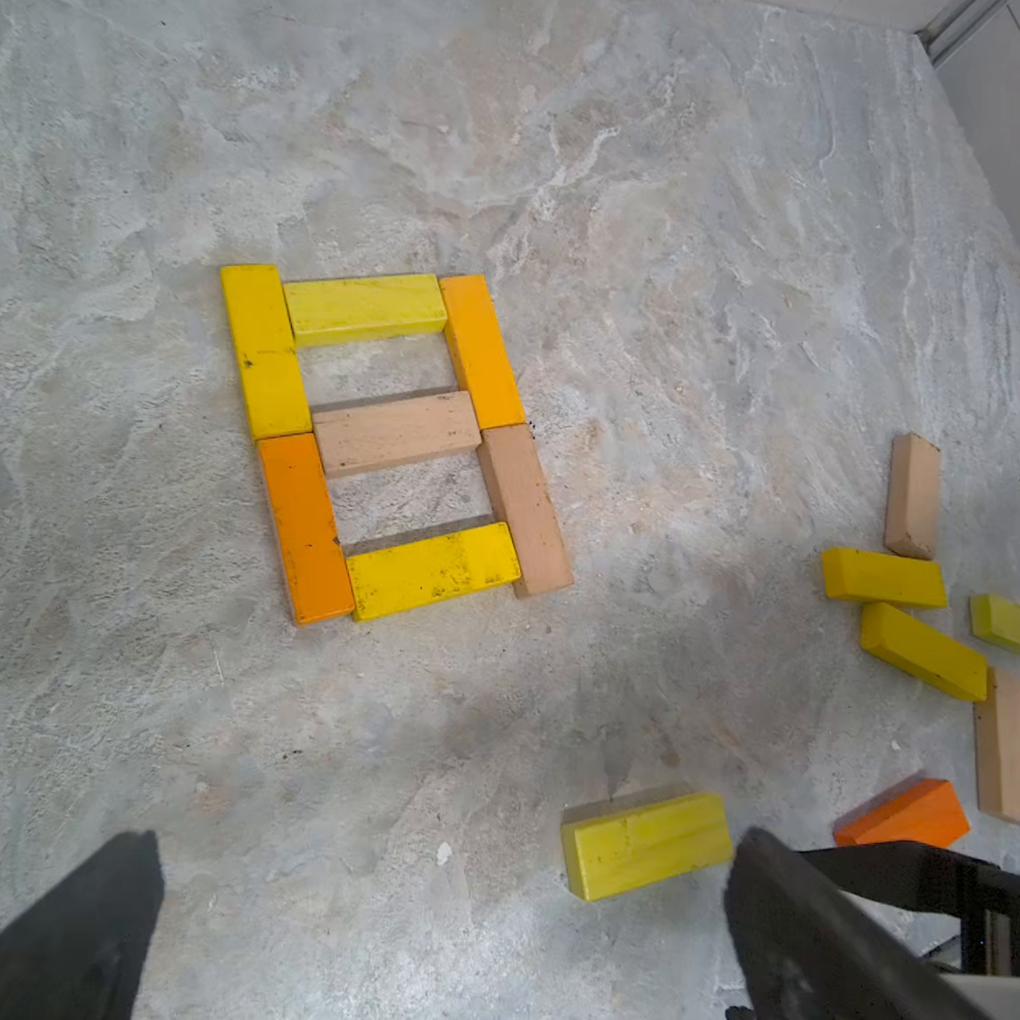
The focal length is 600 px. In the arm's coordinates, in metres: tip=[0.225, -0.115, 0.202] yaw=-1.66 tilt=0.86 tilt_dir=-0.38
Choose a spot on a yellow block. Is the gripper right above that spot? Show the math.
Yellow block: at (625, 850)
Going straight down, the gripper lands at: (308, 777)
Error right in the image ≈ 0.151 m
Error up in the image ≈ -0.033 m
Image right, in the arm's axes = (cos(yaw), sin(yaw)) = (cos(-1.66), sin(-1.66)) = (-0.089, -0.996)
Image up, in the arm's axes = (-sin(yaw), cos(yaw)) = (0.996, -0.089)
Move = error right × image right + error up × image up = 0.151 × (-0.089, -0.996) + (-0.033) × (0.996, -0.089) = (-0.046, -0.147) m
Goal = tip + move = (0.225, -0.115) + (-0.046, -0.147) = (0.179, -0.262) m
Distance to move = √((-0.046)² + (-0.147)²) = 0.154 m
Lined up (within 0.02 m)? 0.154 ≥ 0.02, so no
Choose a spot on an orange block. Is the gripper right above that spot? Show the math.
Orange block: at (316, 568)
Going straight down, the gripper lands at: (308, 777)
Error right in the image ≈ -0.005 m
Error up in the image ≈ 0.086 m
Image right, in the arm's axes = (cos(yaw), sin(yaw)) = (cos(-1.66), sin(-1.66)) = (-0.089, -0.996)
Image up, in the arm's axes = (-sin(yaw), cos(yaw)) = (0.996, -0.089)
Move = error right × image right + error up × image up = -0.005 × (-0.089, -0.996) + 0.086 × (0.996, -0.089) = (0.086, -0.003) m
Goal = tip + move = (0.225, -0.115) + (0.086, -0.003) = (0.311, -0.118) m
Distance to move = √(0.086² + (-0.003)²) = 0.086 m
Lined up (within 0.02 m)? 0.086 ≥ 0.02, so no
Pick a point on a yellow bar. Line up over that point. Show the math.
Yellow bar: at (339, 311)
Going straight down, the gripper lands at: (308, 777)
Error right in the image ≈ -0.002 m
Error up in the image ≈ 0.217 m
Image right, in the arm's axes = (cos(yaw), sin(yaw)) = (cos(-1.66), sin(-1.66)) = (-0.089, -0.996)
Image up, in the arm's axes = (-sin(yaw), cos(yaw)) = (0.996, -0.089)
Move = error right × image right + error up × image up = -0.002 × (-0.089, -0.996) + 0.217 × (0.996, -0.089) = (0.216, -0.017) m
Goal = tip + move = (0.225, -0.115) + (0.216, -0.017) = (0.441, -0.132) m
Distance to move = √(0.216² + (-0.017)²) = 0.217 m
Lined up already (within 0.02 m)? 0.217 ≥ 0.02, so no
